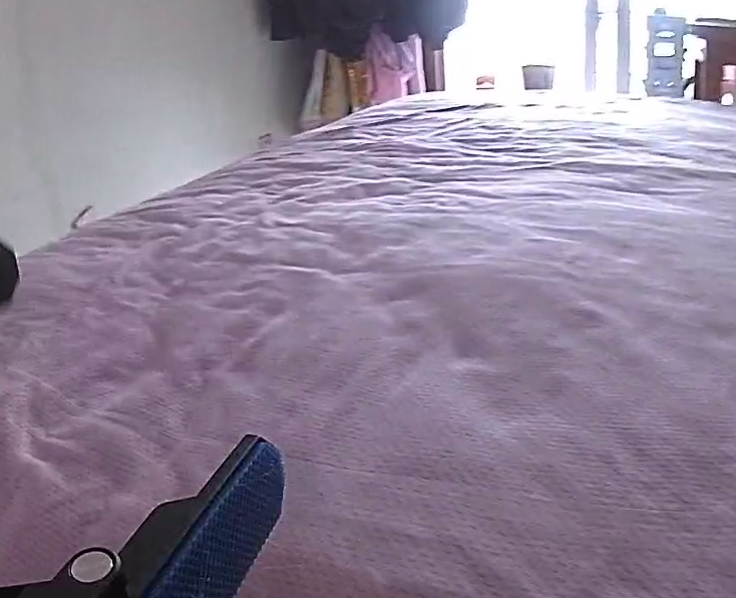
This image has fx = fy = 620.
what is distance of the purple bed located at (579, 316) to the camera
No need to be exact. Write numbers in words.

Thirty-eight centimetres

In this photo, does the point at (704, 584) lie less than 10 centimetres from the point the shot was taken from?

No

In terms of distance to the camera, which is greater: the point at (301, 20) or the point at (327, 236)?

The point at (301, 20)

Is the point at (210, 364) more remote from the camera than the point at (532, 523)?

Yes

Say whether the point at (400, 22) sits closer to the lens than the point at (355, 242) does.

No

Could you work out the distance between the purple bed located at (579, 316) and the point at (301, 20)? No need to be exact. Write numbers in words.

Two hundred eleven centimetres

